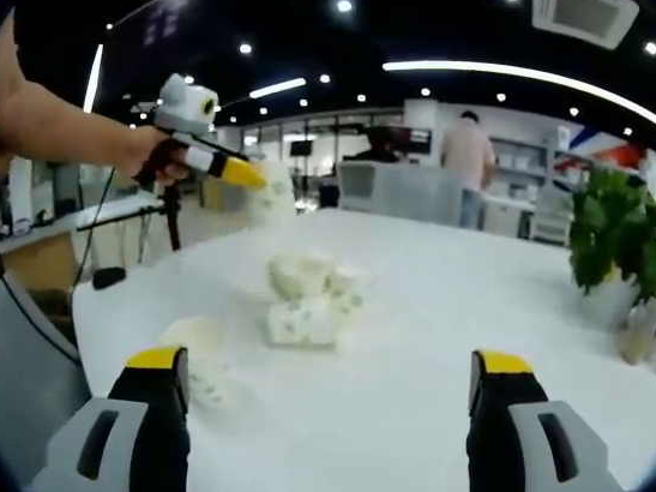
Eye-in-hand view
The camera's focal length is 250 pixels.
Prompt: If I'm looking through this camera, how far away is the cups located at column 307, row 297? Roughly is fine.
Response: about 34 cm

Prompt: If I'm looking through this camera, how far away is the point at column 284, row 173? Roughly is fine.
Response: about 28 cm

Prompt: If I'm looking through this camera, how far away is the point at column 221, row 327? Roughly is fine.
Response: about 23 cm

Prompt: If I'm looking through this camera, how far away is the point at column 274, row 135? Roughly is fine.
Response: about 535 cm

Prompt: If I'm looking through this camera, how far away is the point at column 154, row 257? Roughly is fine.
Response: about 60 cm

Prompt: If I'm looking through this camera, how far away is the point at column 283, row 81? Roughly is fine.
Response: about 407 cm

